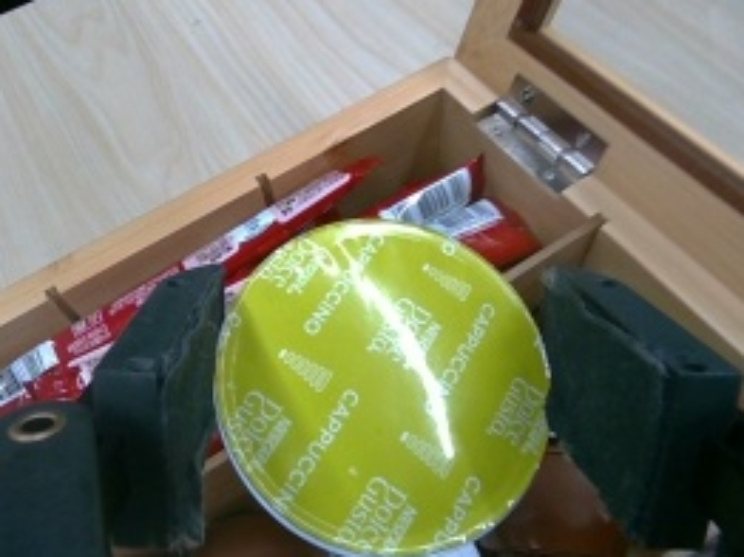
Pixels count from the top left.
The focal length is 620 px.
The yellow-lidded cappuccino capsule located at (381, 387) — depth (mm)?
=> Roughly 82mm.
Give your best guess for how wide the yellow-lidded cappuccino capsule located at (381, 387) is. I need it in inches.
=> Roughly 1.8in.
